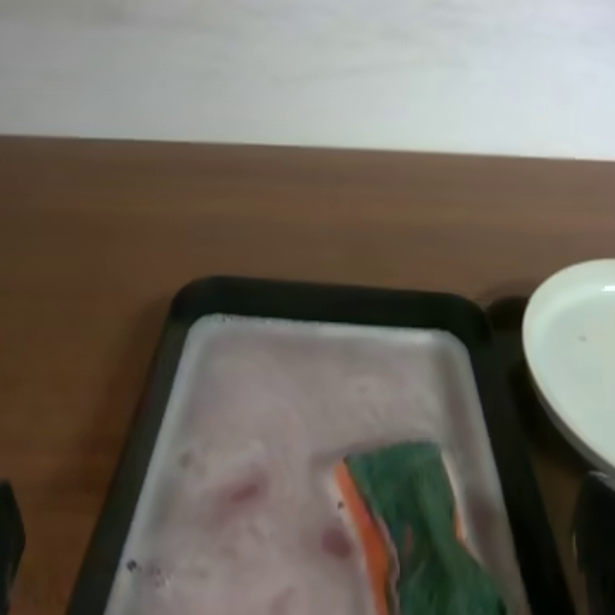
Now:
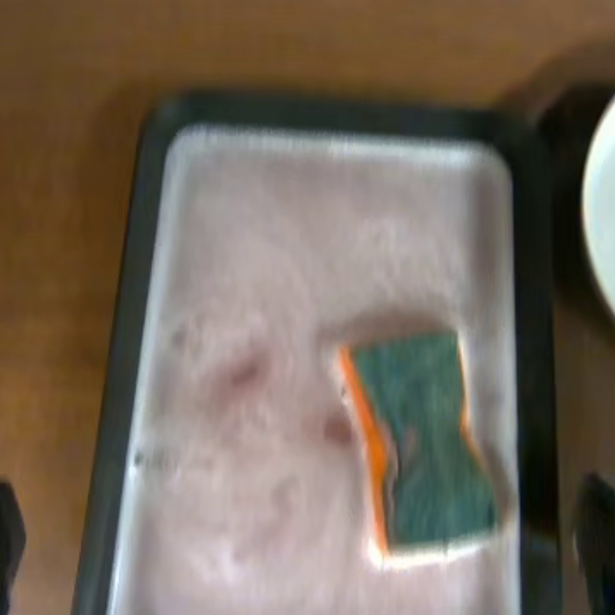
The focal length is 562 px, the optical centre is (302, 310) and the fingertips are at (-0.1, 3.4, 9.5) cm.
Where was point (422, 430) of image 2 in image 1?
[419, 524]
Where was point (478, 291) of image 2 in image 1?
[454, 430]
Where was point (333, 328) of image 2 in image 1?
[328, 454]
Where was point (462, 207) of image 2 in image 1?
[431, 371]
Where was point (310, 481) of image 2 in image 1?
[310, 593]
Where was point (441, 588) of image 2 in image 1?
out of view
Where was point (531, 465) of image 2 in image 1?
[534, 571]
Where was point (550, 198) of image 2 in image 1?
[505, 374]
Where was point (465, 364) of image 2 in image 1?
[453, 484]
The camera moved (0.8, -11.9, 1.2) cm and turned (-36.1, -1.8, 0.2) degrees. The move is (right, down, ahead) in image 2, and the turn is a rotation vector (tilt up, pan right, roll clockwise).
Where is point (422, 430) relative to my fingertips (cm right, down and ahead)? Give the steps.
Match in image 1: (419, 524)
Lens distortion: small
Corrected for the turn = (419, 524) rotated by (36.1, 1.8, -0.2) degrees = (434, 156)
Parallax in y = 156 - 430 = -274 px
Pixels from centre = 156 - 310 = -154 px
Depth = (focal length · move down - pixels from centre · move ahead) / parallax = (562 · (-11.9) - (-154) · 1.2) / (-274) = (-6687.8 - (-184.8)) / (-274) = -6503 / (-274) = 23.7 cm
Right of the camera = (x - centre x) · depth / focal length = (422 - 302) · 23.7 / 562 = 5.1 cm
Down from the camera = (y - centre y) · depth / focal length = (430 - 310) · 23.7 / 562 = 5.1 cm
From the fingertips = (right, down, depth) - fingertips = (5.1, 5.1, 23.7) - (-0.1, 3.4, 9.5) = (5.2, 1.7, 14.2) cm
Between the fingers? no
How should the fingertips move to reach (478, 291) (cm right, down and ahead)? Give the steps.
Match in image 1: (454, 430)
Lens distortion: small
Corrected for the turn = (454, 430) rotated by (36.1, 1.8, -0.2) degrees = (485, 58)
Parallax in y = 58 - 291 = -233 px
Pixels from centre = 58 - 310 = -252 px
Depth = (focal length · move down - pixels from centre · move ahead) / parallax = (562 · (-11.9) - (-252) · 1.2) / (-233) = (-6687.8 - (-302.4)) / (-233) = -6385.4 / (-233) = 27.4 cm
Right of the camera = (x - centre x) · depth / focal length = (478 - 302) · 27.4 / 562 = 8.6 cm
Down from the camera = (y - centre y) · depth / focal length = (291 - 310) · 27.4 / 562 = -0.9 cm
From the fingertips = (right, down, depth) - fingertips = (8.6, -0.9, 27.4) - (-0.1, 3.4, 9.5) = (8.7, -4.3, 17.9) cm
Between the fingers? no
